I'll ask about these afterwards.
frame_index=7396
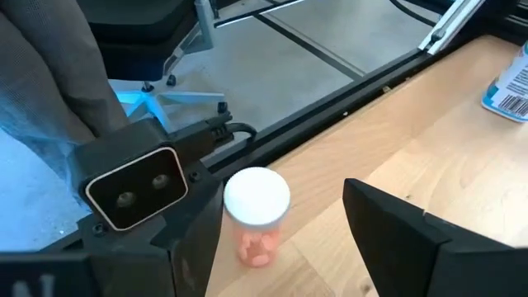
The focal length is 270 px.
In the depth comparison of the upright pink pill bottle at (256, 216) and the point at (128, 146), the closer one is the upright pink pill bottle at (256, 216).
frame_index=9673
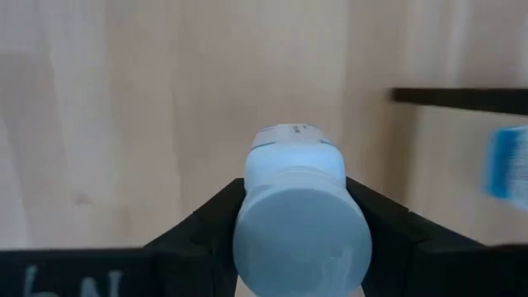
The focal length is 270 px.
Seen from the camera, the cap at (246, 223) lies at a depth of 7.3 cm.
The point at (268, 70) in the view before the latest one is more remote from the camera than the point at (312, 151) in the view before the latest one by 146.4 cm.
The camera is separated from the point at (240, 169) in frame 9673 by 23.0 cm.
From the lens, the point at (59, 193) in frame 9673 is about 23.3 cm away.
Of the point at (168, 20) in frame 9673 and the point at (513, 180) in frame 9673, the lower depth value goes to the point at (513, 180) in frame 9673.
